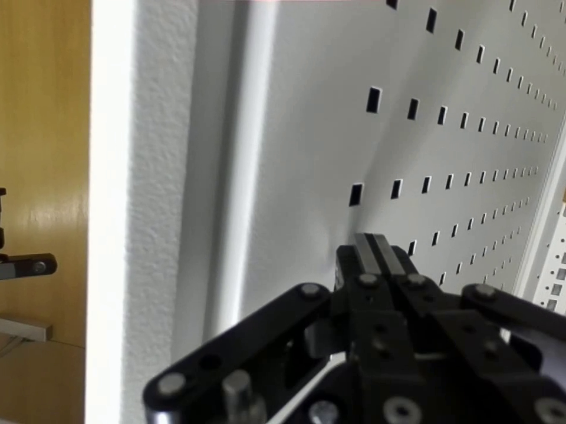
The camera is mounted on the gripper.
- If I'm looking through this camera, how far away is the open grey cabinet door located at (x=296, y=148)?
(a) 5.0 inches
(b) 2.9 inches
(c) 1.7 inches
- (a) 5.0 inches
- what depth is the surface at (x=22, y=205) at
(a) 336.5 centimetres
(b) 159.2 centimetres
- (b) 159.2 centimetres
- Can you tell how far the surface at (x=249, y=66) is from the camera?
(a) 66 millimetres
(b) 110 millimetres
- (b) 110 millimetres
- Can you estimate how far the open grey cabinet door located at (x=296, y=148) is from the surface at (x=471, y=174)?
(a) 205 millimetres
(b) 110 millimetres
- (a) 205 millimetres
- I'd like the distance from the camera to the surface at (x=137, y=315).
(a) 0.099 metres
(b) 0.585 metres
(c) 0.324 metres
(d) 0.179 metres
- (a) 0.099 metres
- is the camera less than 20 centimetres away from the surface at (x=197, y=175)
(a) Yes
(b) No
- (a) Yes
